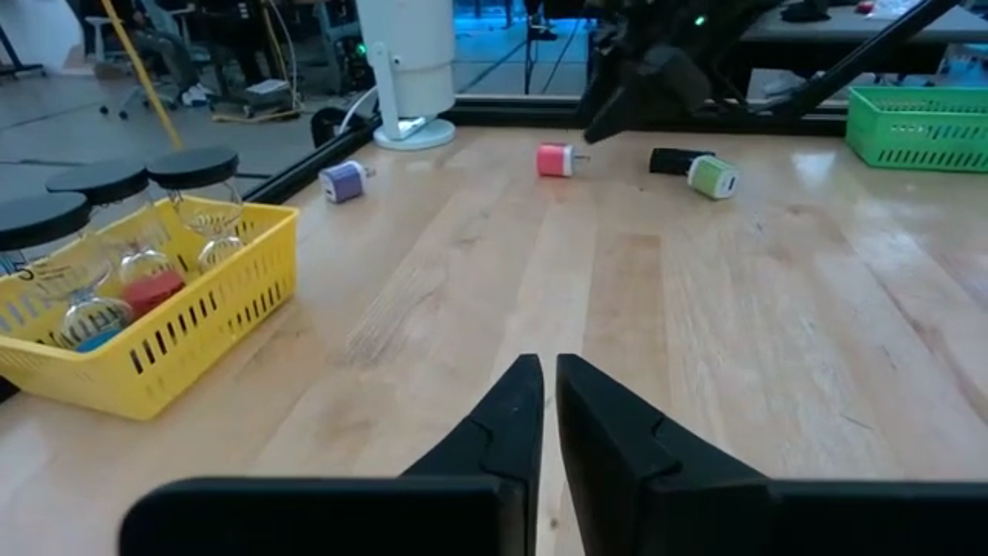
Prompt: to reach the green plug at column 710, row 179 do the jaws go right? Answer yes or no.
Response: yes

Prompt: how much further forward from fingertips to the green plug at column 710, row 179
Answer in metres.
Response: 0.350

